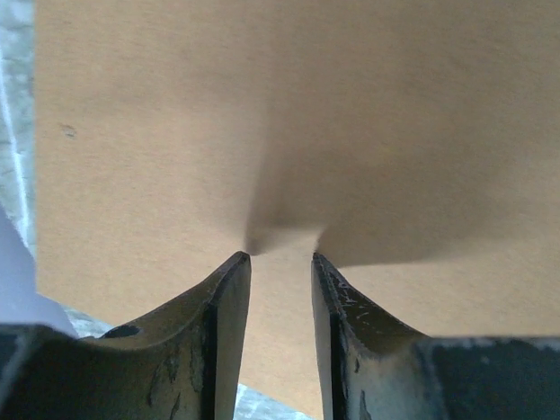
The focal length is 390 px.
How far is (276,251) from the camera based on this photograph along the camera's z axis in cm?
15.6

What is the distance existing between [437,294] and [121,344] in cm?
12.1

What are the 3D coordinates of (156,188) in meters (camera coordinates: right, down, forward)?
(-0.048, -0.008, 0.153)

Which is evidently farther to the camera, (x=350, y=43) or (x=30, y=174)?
(x=30, y=174)

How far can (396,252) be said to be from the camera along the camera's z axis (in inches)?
5.56

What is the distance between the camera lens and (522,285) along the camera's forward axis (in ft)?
0.445

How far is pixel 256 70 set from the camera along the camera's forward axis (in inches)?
4.56

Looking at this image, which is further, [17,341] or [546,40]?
[546,40]

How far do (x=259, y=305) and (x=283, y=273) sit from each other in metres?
0.025

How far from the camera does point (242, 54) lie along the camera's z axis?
114mm

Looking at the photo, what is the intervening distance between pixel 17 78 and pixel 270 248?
4.27 inches

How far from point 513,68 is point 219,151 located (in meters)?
0.091

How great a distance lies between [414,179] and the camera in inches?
4.84

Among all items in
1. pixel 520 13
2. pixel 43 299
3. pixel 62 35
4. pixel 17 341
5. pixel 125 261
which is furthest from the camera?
pixel 43 299

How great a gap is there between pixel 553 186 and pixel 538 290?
1.73 inches

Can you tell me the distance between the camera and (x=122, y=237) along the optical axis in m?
0.174

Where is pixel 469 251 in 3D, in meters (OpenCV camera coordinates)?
(0.067, 0.015, 0.133)

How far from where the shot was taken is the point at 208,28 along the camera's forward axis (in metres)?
0.112

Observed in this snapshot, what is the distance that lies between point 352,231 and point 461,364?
0.361 ft

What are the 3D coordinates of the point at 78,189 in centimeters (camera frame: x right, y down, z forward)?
(-8.3, -0.9, 16.4)

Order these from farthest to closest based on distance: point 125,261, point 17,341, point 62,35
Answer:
point 125,261 > point 62,35 > point 17,341

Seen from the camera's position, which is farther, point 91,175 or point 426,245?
point 91,175

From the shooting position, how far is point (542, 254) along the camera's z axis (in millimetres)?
127
